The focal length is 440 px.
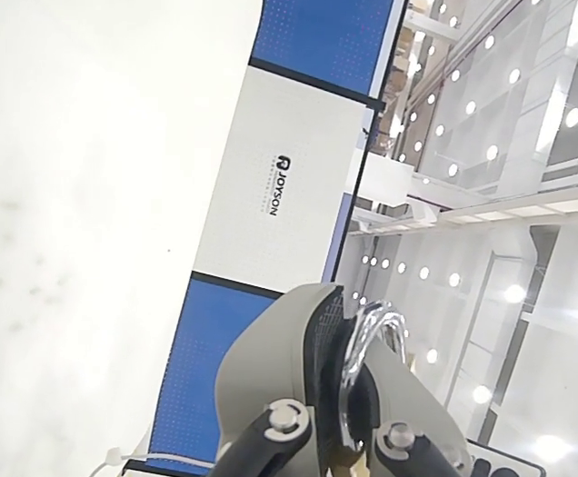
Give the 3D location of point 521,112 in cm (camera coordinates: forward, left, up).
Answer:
(1080.3, -573.8, 317.9)

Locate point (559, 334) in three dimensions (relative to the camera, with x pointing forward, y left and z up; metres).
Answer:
(8.342, -5.728, -1.938)

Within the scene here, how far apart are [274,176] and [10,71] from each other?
2.872m

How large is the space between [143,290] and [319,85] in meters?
2.824

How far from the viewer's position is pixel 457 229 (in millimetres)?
12135

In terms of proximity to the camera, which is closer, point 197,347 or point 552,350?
point 197,347

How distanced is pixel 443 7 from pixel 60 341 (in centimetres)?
1536.4

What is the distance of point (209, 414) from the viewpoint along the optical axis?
3.039m

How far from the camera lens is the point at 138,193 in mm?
328

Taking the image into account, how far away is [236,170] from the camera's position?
3.032 meters

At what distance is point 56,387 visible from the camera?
26.2 cm

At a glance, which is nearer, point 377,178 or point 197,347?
point 197,347

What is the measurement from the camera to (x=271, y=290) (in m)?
3.041

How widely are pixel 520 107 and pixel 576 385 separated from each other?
22.964 feet

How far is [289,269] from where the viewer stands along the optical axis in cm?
304.4

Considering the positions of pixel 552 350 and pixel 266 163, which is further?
pixel 552 350

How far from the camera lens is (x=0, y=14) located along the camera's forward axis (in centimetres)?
16.0

